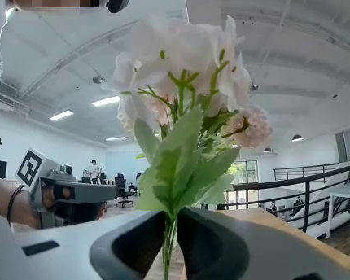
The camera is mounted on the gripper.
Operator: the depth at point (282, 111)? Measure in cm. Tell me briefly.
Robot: From where the picture was taken, point (282, 111) is about 458.8 cm away.
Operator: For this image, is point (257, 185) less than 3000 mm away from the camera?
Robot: Yes
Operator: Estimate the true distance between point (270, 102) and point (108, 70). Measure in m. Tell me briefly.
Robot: Point (270, 102) and point (108, 70) are 5.650 m apart.
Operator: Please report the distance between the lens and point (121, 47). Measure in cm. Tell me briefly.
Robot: Point (121, 47) sits 214.9 cm from the camera.
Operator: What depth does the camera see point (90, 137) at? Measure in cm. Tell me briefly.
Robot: Looking through the camera, point (90, 137) is about 564.5 cm away.
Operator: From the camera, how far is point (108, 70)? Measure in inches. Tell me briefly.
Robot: Relative to the camera, point (108, 70) sits at a depth of 107.1 in.
